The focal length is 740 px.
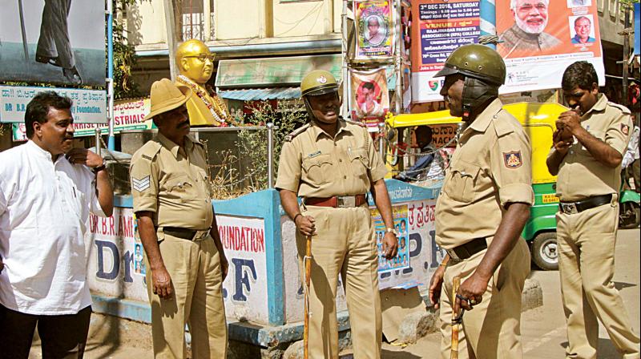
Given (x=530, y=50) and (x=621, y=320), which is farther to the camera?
(x=530, y=50)

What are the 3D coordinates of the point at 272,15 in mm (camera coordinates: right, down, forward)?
(-1260, -4332, 19672)

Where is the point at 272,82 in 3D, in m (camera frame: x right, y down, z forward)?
(-1.19, -2.42, 18.62)

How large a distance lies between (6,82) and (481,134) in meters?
7.33

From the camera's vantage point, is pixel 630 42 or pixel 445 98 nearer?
pixel 445 98

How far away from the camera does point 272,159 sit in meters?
6.52

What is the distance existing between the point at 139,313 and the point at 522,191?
14.0ft

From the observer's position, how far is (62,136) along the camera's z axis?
14.1 ft

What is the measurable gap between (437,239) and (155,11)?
737 inches

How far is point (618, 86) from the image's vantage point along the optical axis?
82.0 feet

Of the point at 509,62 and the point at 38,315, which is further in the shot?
the point at 509,62

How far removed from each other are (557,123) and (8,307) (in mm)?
3757

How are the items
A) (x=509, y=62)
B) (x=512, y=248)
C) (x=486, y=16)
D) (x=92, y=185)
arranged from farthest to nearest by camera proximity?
(x=509, y=62) > (x=486, y=16) > (x=92, y=185) > (x=512, y=248)

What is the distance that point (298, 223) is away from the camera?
16.0ft

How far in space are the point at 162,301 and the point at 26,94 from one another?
4.49 m

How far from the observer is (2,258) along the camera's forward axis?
4.13 m

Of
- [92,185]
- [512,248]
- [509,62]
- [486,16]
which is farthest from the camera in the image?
[509,62]

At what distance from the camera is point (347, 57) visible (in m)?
16.0

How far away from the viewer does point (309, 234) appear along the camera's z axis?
15.8 feet

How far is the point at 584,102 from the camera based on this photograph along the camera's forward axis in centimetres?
548

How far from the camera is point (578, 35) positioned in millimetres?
13453

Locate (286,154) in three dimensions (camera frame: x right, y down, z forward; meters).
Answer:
(-0.24, -0.18, 5.17)

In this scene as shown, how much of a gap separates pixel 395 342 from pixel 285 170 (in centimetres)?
222
